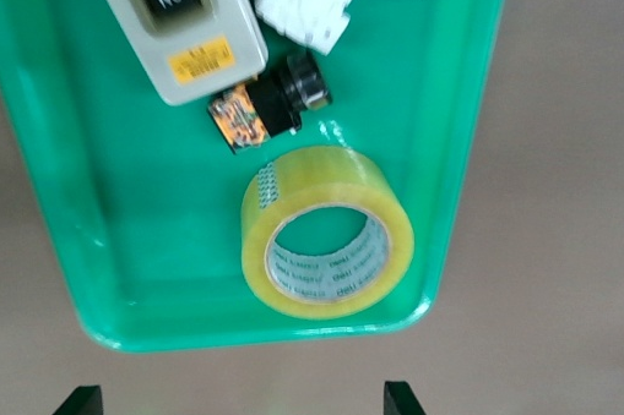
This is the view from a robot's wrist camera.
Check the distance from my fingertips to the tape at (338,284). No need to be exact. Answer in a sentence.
The tape lies roughly 184 mm from the fingertips.
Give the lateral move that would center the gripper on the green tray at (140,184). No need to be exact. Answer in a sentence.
The lateral offset of the green tray from the gripper fingertips is 80 mm left.
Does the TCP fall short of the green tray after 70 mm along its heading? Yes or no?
Yes.
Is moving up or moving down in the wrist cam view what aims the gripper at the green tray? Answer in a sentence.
Aiming the end effector at the green tray requires, in the camera image, a move up.
